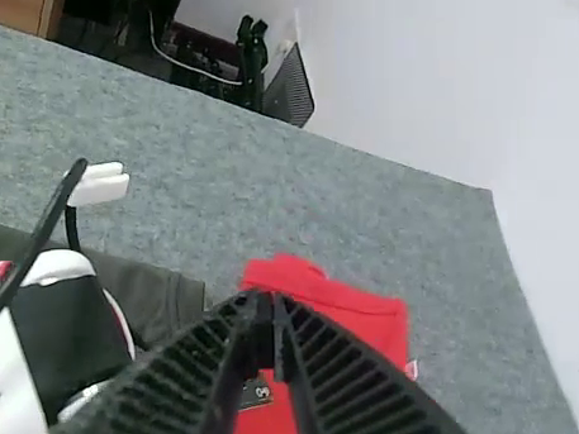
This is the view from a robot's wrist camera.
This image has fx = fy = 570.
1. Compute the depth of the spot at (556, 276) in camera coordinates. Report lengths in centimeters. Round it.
65 cm.
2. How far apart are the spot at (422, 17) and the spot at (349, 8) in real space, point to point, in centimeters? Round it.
36 cm.
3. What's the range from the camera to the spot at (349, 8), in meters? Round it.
1.34 m.
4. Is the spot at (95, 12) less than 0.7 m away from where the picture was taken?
No.
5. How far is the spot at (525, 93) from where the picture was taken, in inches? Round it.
30 in.
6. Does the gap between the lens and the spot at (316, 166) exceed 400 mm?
Yes.
